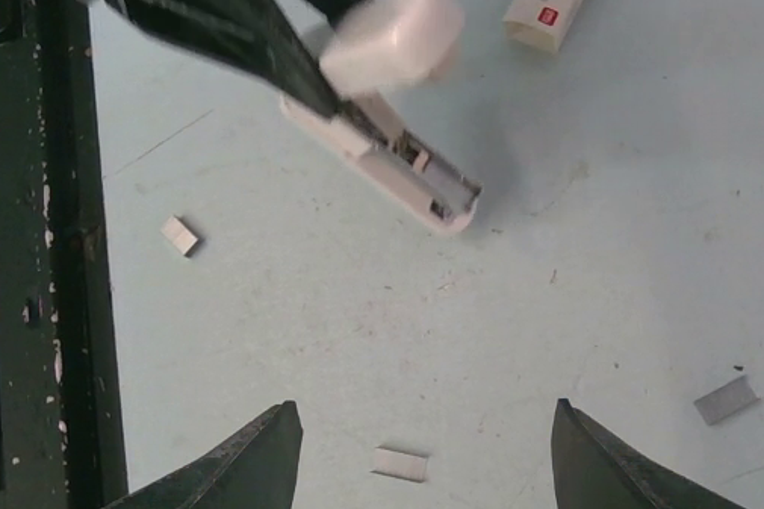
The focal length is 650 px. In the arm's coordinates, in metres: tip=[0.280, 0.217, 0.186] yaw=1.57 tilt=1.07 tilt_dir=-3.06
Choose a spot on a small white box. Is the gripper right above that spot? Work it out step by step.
Small white box: at (539, 17)
Spot straight below the gripper: (483, 442)
Offset right in the picture ~ 0.034 m
Offset up in the picture ~ 0.211 m
Picture right, in the arm's axes = (cos(yaw), sin(yaw)) = (cos(1.57), sin(1.57)) = (0.001, 1.000)
Picture up, in the arm's axes = (-sin(yaw), cos(yaw)) = (-1.000, 0.001)
Move = offset right * picture right + offset up * picture up = 0.034 * (0.001, 1.000) + 0.211 * (-1.000, 0.001) = (-0.211, 0.034) m
New position = tip + move = (0.280, 0.217) + (-0.211, 0.034) = (0.069, 0.251) m
Length of the move = sqrt((-0.211)**2 + 0.034**2) = 0.214 m
Lined up (within 0.02 m)? 0.214 >= 0.02, so no
